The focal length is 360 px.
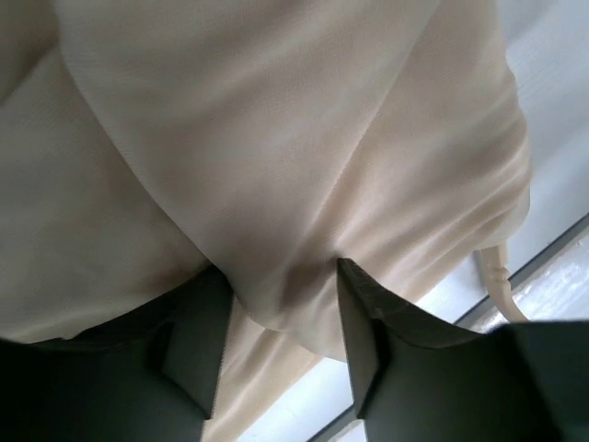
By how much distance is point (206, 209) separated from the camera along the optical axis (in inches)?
4.74

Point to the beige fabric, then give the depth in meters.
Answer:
[285, 305], 0.150 meters

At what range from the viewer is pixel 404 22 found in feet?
0.389

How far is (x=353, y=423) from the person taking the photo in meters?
0.287

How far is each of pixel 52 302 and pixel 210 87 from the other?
0.089 metres

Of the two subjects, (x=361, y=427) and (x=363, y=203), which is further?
(x=363, y=203)

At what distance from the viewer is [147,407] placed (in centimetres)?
6.7

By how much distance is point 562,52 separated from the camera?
0.591 feet

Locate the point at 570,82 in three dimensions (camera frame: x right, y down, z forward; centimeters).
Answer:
(14.8, -7.8, 19.4)

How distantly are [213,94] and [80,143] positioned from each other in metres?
0.043

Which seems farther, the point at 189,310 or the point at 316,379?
the point at 316,379

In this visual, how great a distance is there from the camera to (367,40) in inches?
4.58

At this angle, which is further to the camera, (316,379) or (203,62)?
(316,379)

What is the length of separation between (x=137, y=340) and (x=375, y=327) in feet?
0.156

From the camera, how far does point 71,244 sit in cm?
11.8

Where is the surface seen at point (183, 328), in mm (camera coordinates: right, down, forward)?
(-27, 24, 86)

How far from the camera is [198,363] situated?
3.84 inches

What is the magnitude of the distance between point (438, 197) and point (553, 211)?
0.148 meters
